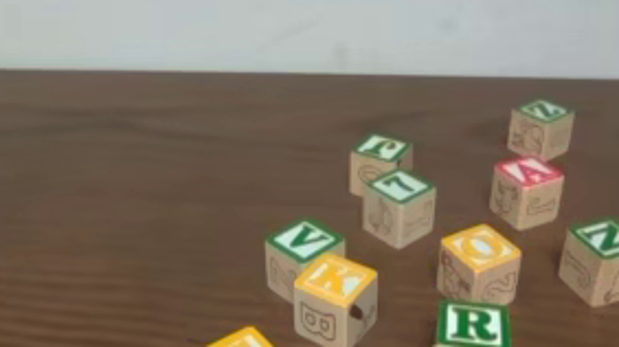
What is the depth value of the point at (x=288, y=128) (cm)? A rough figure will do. 53cm.
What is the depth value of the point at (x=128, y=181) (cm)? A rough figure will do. 47cm.
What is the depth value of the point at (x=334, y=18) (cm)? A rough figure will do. 60cm.
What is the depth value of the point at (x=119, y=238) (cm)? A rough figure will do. 42cm.
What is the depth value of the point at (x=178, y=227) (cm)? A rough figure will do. 43cm.
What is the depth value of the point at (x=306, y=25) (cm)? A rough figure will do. 61cm.
